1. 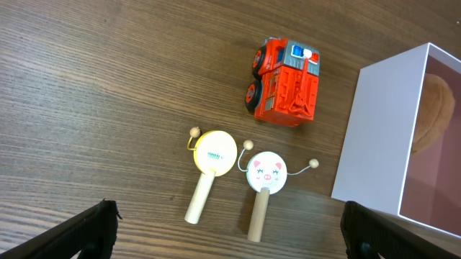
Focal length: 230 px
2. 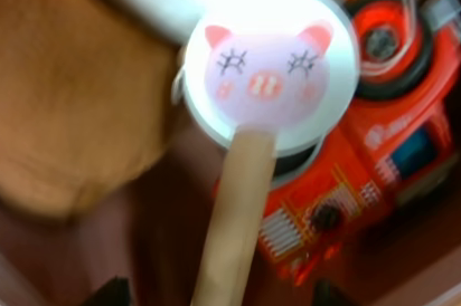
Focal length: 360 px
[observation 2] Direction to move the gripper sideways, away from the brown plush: right.
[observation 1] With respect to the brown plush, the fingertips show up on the left side of the frame.
